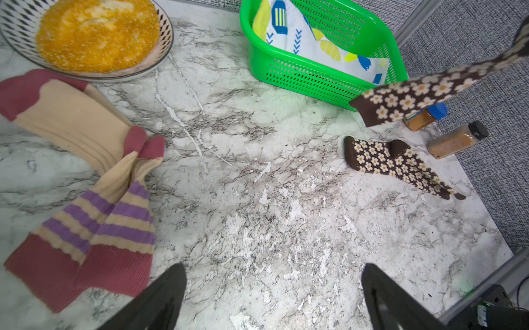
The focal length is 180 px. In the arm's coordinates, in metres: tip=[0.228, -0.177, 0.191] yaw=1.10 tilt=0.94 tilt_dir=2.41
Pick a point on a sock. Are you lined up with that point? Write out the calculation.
Sock: at (390, 158)
Spot straight below the gripper: (225, 263)
Gap right in the picture ≈ 0.357 m
Gap up in the picture ≈ 0.205 m
Picture right, in the arm's axes = (cos(yaw), sin(yaw)) = (cos(1.10), sin(1.10)) = (0.454, 0.891)
Picture up, in the arm's axes = (-sin(yaw), cos(yaw)) = (-0.891, 0.454)
Move = gap right × picture right + gap up × picture up = 0.357 × (0.454, 0.891) + 0.205 × (-0.891, 0.454) = (-0.021, 0.411) m
Target = tip + move = (0.228, -0.177) + (-0.021, 0.411) = (0.207, 0.234) m
Distance to move = √((-0.021)² + 0.411²) = 0.412 m
Lined up (within 0.02 m)? 0.412 ≥ 0.02, so no
